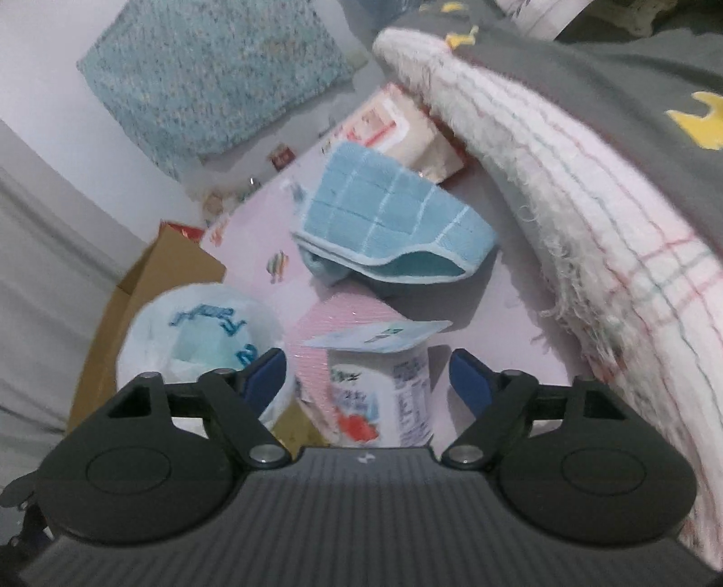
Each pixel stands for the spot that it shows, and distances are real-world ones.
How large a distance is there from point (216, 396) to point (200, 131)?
2051 millimetres

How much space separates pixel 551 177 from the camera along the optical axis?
0.438 feet

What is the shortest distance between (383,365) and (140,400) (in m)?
0.10

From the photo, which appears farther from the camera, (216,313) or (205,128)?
(205,128)

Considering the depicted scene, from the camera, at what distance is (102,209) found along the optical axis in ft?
4.20

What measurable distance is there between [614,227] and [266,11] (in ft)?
6.19

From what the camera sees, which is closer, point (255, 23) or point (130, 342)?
point (130, 342)

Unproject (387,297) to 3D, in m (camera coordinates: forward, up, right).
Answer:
(0.251, -0.010, 0.014)

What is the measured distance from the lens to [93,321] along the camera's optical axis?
1315 millimetres

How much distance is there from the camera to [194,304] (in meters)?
0.28

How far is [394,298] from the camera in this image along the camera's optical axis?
24.6cm

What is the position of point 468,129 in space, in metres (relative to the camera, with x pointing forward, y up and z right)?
(0.198, 0.100, 0.065)

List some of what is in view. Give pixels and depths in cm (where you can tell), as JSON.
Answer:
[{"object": "rolled blanket", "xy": [565, 181], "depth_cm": 12.7}, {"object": "strawberry yoghurt cup", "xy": [380, 393]}]

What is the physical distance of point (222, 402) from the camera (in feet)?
0.24

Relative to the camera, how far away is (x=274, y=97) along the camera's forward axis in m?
1.61

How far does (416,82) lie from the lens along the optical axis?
28.2 cm

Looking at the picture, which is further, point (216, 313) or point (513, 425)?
point (216, 313)

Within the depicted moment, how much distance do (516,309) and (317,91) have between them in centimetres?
183.7
